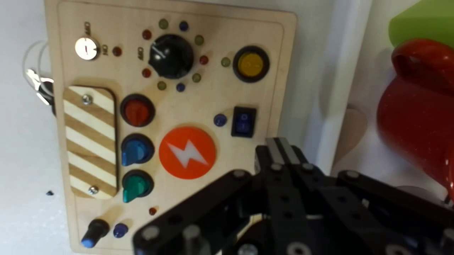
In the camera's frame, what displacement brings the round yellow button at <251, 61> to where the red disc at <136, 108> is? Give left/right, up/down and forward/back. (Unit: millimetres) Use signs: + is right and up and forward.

-74, -29, +8

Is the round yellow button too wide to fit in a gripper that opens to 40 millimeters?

Nope

